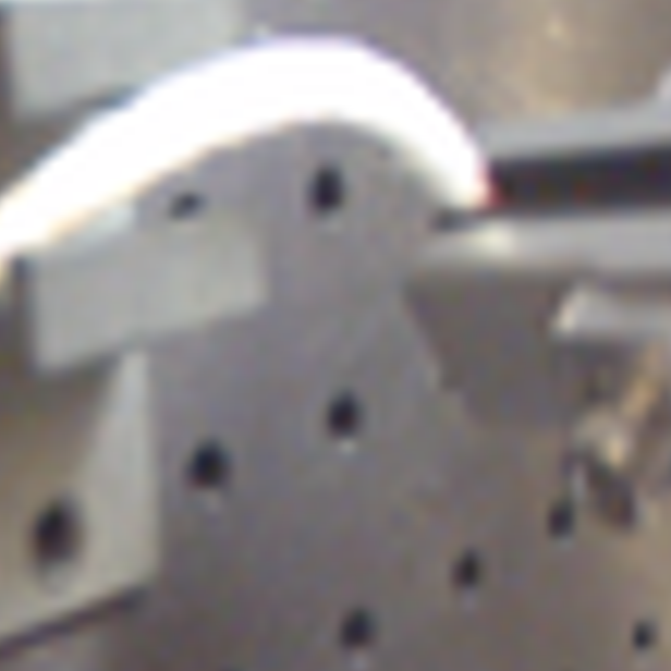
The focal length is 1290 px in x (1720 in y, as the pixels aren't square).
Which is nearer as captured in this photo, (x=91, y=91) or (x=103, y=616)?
(x=91, y=91)

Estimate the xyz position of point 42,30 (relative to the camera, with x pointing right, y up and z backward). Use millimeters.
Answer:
(-28, 22, -120)

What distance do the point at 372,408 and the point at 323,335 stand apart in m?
0.013

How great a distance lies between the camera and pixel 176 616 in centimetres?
17.0

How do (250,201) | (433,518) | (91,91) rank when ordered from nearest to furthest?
(91,91) → (250,201) → (433,518)

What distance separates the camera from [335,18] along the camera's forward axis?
186 mm

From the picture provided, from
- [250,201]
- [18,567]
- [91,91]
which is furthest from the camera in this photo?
[250,201]

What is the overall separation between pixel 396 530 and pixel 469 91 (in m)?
0.054

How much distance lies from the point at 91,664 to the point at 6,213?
5.5cm

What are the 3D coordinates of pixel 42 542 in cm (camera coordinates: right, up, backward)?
(-3.7, -2.0, -16.1)

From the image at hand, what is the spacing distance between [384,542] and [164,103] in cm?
8.6

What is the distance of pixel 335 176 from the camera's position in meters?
0.190

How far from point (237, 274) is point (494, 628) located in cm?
9.7

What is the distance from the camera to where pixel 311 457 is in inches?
7.32

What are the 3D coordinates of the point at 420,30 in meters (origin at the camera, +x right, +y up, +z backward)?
(0.013, 0.036, -0.198)

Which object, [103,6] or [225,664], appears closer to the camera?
[103,6]

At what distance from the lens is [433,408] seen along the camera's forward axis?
20.3cm

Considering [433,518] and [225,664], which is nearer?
[225,664]

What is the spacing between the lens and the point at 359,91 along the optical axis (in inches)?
5.03

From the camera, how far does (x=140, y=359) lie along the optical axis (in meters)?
0.160

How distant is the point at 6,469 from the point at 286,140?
2.20 inches

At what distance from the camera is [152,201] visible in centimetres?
16.6

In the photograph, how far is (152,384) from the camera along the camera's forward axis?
166 millimetres
